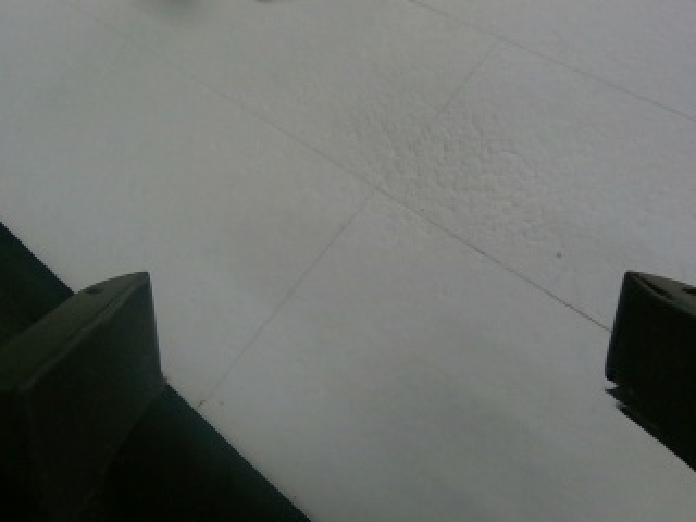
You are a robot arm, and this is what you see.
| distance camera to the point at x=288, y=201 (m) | 0.196 |
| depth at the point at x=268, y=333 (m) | 0.177 |
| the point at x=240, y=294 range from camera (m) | 0.184 |
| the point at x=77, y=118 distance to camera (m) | 0.228 |
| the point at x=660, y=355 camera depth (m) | 0.086 |
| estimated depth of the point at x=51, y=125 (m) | 0.229 |
